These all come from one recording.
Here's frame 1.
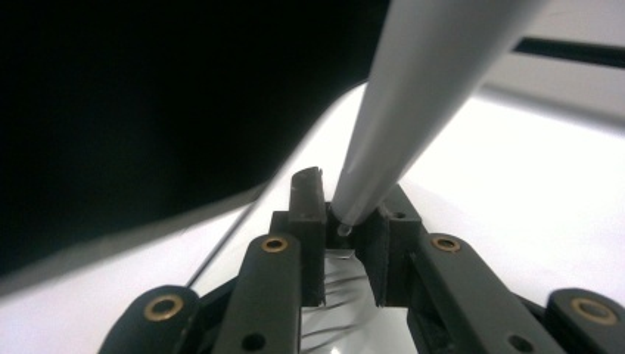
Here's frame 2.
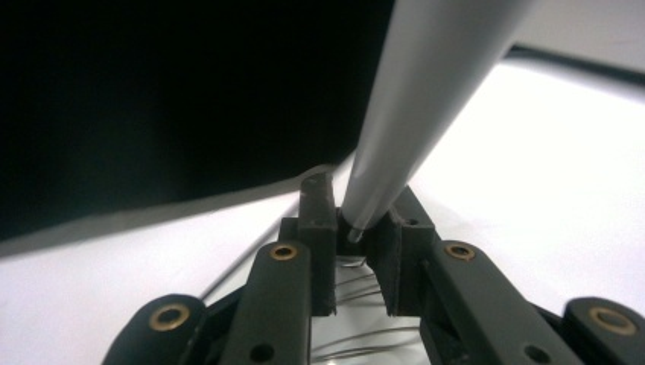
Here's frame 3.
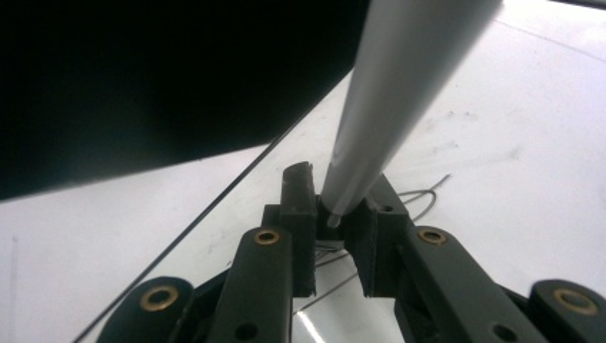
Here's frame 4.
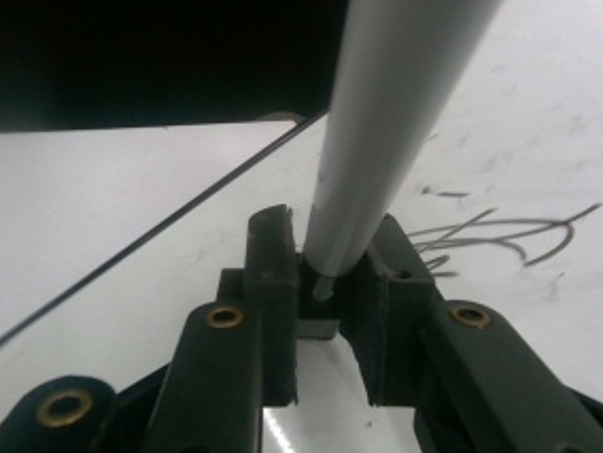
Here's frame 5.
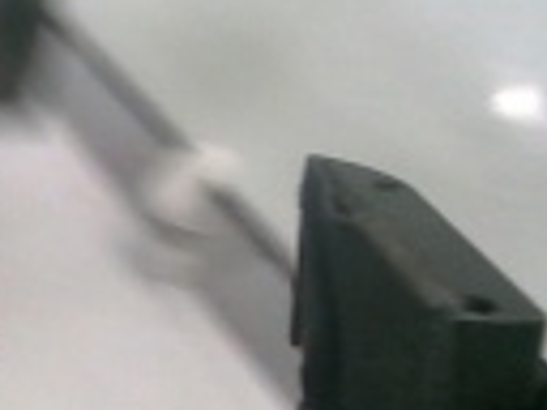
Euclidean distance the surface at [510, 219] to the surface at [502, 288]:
19.7 cm
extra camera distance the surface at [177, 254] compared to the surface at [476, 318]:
18.3 cm
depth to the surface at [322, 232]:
9.5 cm
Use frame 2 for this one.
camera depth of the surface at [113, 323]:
24.1 cm
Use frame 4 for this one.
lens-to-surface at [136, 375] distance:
21.9 cm
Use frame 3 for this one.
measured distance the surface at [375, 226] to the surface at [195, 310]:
4.5 cm
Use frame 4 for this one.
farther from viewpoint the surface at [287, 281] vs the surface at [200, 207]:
the surface at [200, 207]
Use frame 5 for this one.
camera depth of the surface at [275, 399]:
22.6 cm
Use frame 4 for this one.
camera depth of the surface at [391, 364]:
8.1 cm
